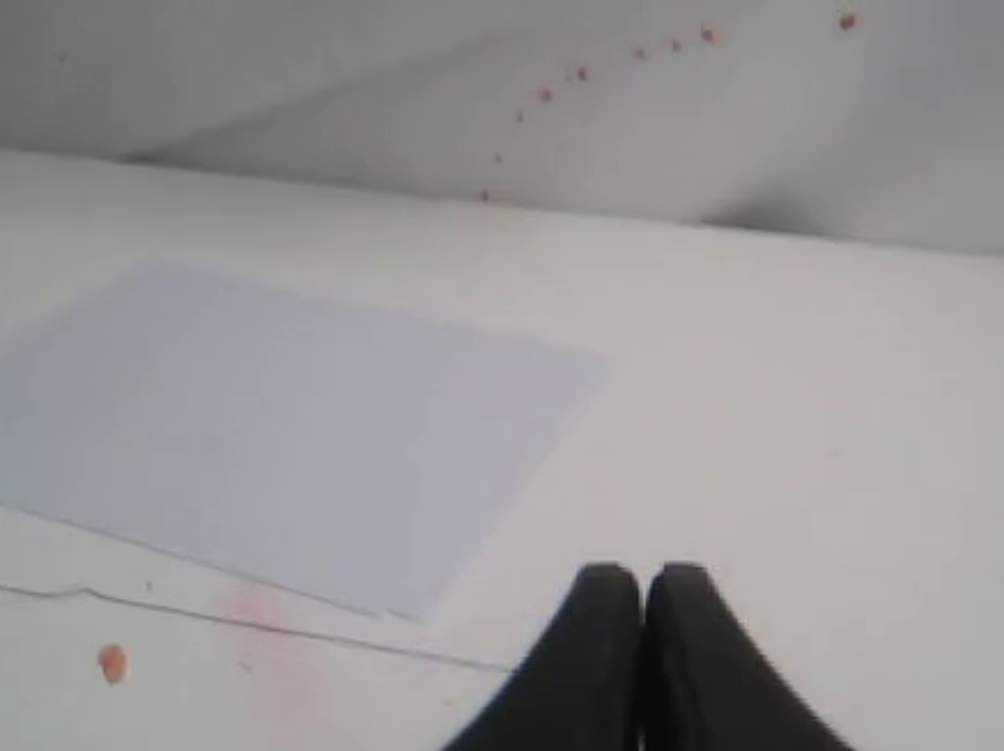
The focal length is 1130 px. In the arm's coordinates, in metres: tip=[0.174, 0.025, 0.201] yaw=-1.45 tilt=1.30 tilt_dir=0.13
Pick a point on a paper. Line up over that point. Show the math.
Paper: pixel (329, 451)
Where the gripper would land: below the image
Offset right in the image ≈ -0.134 m
Offset up in the image ≈ 0.329 m
Image right, in the arm's axes = (cos(yaw), sin(yaw)) = (cos(-1.45), sin(-1.45)) = (0.121, -0.993)
Image up, in the arm's axes = (-sin(yaw), cos(yaw)) = (0.993, 0.121)
Move = offset right × image right + offset up × image up = -0.134 × (0.121, -0.993) + 0.329 × (0.993, 0.121) = (0.310, 0.173) m
New position = tip + move = (0.174, 0.025) + (0.310, 0.173) = (0.484, 0.198) m
Length of the move = √(0.310² + 0.173²) = 0.355 m
Lined up already (within 0.02 m)? 0.355 ≥ 0.02, so no
